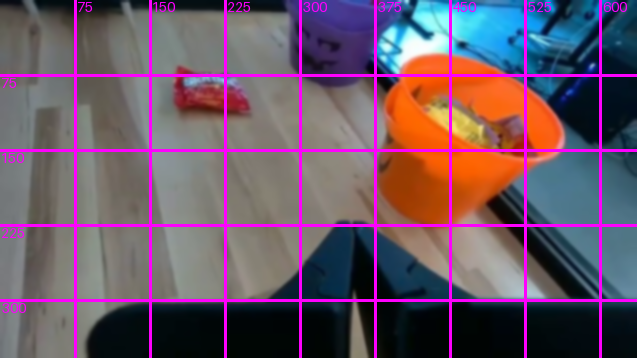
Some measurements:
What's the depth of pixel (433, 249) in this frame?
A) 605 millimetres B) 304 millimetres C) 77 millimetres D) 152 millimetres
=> B
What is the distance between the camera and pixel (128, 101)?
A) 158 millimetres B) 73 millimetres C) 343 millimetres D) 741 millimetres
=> C
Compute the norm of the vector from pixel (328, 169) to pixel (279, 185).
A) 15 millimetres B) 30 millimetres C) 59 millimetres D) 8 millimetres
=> C
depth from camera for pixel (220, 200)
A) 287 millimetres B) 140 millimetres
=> A
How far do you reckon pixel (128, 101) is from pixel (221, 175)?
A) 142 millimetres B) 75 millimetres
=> A
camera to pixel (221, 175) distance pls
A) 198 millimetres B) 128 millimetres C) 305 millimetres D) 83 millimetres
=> C
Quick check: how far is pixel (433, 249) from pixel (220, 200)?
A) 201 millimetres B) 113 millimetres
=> A
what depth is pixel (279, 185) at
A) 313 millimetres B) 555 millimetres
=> A
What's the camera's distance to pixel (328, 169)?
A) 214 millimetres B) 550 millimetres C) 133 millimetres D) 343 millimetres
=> D
